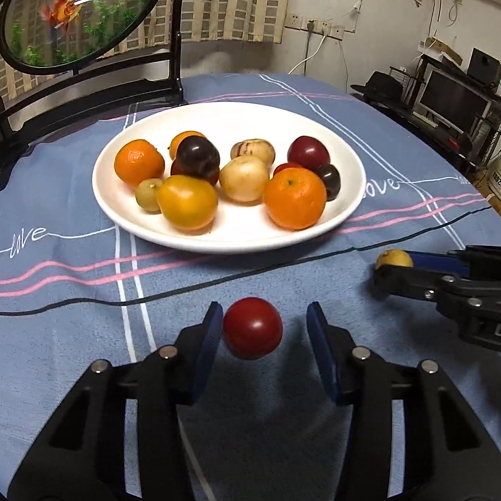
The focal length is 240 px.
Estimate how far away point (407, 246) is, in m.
0.187
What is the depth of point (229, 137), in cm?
26.0
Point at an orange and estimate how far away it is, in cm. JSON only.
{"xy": [295, 195], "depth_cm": 15.2}
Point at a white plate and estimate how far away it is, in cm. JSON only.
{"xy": [239, 228], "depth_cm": 17.4}
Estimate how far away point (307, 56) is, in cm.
87.6
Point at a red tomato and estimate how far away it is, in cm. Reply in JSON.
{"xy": [252, 323], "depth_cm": 11.3}
